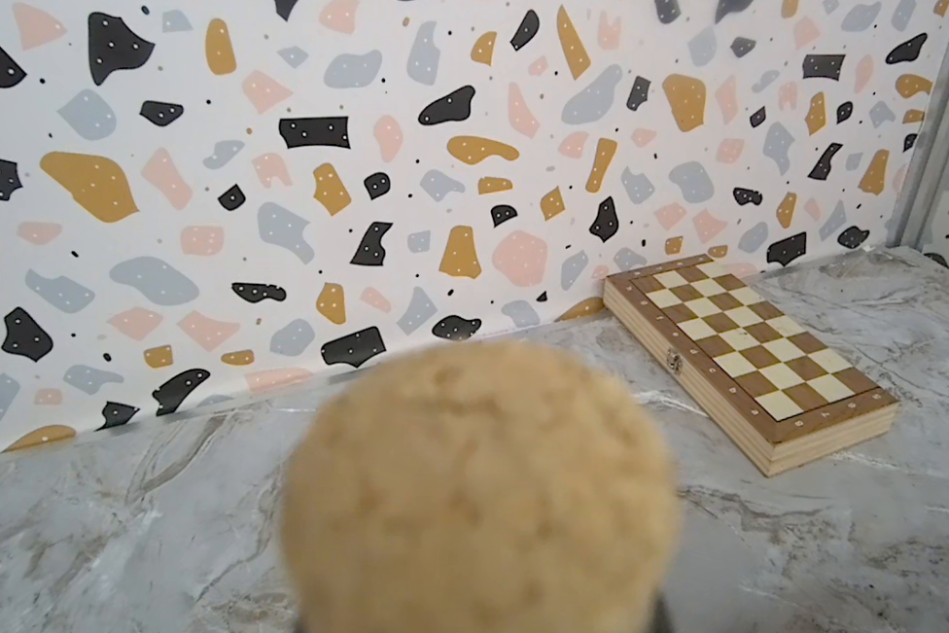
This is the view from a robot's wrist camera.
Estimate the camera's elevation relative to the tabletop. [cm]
36.4 centimetres
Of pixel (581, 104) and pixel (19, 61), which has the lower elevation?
Pixel (581, 104)
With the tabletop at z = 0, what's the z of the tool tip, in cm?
27.1 centimetres
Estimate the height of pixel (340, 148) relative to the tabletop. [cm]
17.8 centimetres
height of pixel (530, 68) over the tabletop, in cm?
22.3 centimetres
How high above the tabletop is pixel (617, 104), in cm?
18.6 centimetres
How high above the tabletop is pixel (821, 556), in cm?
0.0 centimetres
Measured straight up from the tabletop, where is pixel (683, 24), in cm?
24.7 centimetres
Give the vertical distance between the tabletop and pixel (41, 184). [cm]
18.0 centimetres
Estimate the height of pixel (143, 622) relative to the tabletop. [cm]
0.0 centimetres
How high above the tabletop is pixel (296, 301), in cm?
5.6 centimetres
